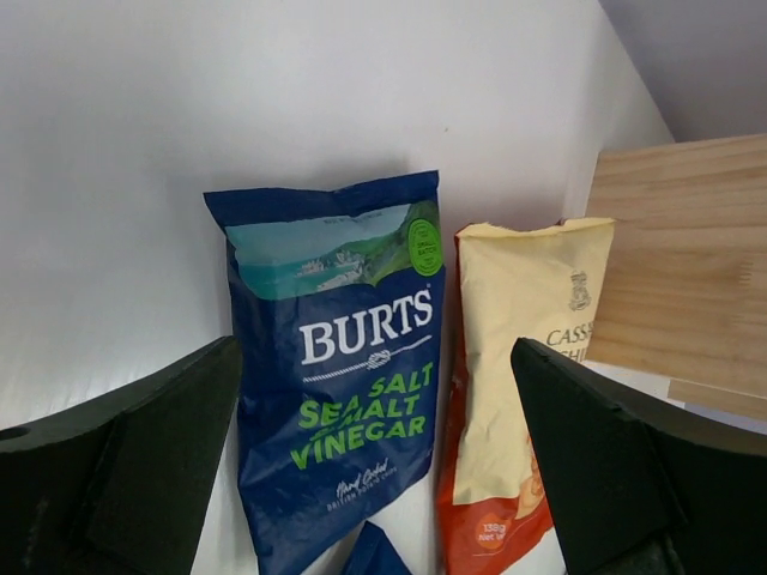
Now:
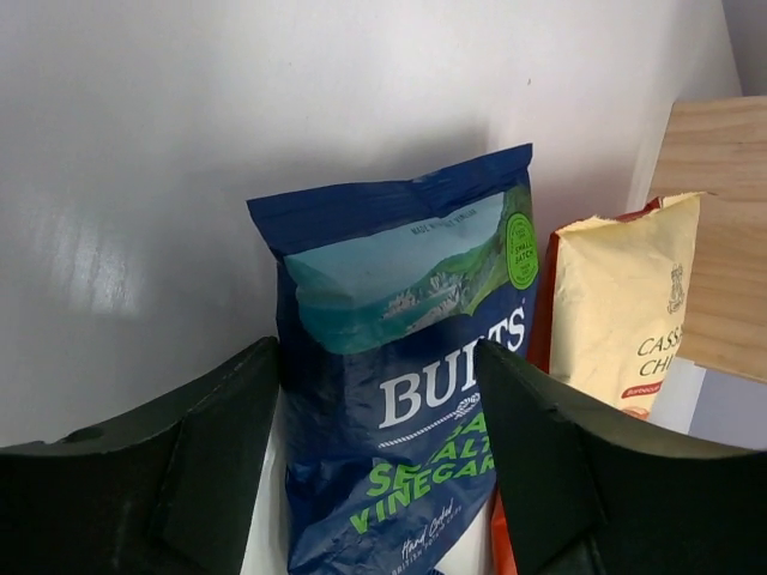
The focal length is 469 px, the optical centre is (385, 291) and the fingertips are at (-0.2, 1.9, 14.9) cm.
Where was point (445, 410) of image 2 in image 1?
[357, 358]
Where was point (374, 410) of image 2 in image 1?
[296, 348]
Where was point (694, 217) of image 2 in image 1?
[606, 240]
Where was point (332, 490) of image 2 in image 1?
[272, 419]
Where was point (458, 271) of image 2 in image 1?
[361, 252]
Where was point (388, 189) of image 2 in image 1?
[312, 195]
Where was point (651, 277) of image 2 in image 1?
[548, 277]
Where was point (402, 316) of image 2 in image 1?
[313, 277]
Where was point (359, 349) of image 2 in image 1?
[280, 297]
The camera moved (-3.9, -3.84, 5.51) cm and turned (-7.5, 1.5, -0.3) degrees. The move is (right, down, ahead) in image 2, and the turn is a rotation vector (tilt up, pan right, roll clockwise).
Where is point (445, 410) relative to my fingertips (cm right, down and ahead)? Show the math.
Match in image 1: (357, 358)
Lens distortion: small
Corrected for the turn = (357, 358) rotated by (7.5, -1.5, 0.3) degrees = (345, 296)
Shift in y = 296 − 410 = -114 px
Pixels from centre = 296 − 291 = 5 px
Depth = (focal length × move down − pixels from centre × move ahead) ÷ shift = (469 × (-3.84) − 5 × 5.51) ÷ (-114) = (-1800.96 − 27.55) ÷ (-114) = -1828.51 ÷ (-114) = 16.0 cm
Right of the camera = (x − centre x) × depth ÷ focal length = (445 − 385) × 16.0 ÷ 469 = 2.0 cm
Down from the camera = (y − centre y) × depth ÷ focal length = (410 − 291) × 16.0 ÷ 469 = 4.1 cm
From the fingertips = (right, down, depth) − fingertips = (2.0, 4.1, 16.0) − (-0.2, 1.9, 14.9) = (2.2, 2.2, 1.1) cm
Would closing now pinch that exact spot? no
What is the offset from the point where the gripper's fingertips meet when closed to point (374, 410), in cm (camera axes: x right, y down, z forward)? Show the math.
Match in image 1: (296, 348)
Lens distortion: small
Corrected for the turn = (296, 348) rotated by (7.5, -1.5, 0.3) degrees = (284, 286)
Shift in y = 286 − 410 = -124 px
Pixels from centre = 286 − 291 = -5 px
Depth = (focal length × move down − pixels from centre × move ahead) ÷ shift = (469 × (-3.84) − (-5) × 5.51) ÷ (-124) = (-1800.96 − (-27.55)) ÷ (-124) = -1773.41 ÷ (-124) = 14.3 cm
Right of the camera = (x − centre x) × depth ÷ focal length = (374 − 385) × 14.3 ÷ 469 = -0.3 cm
Down from the camera = (y − centre y) × depth ÷ focal length = (410 − 291) × 14.3 ÷ 469 = 3.6 cm
From the fingertips = (right, down, depth) − fingertips = (-0.3, 3.6, 14.3) − (-0.2, 1.9, 14.9) = (-0.1, 1.7, -0.6) cm
Would closing now pinch that exact spot? yes
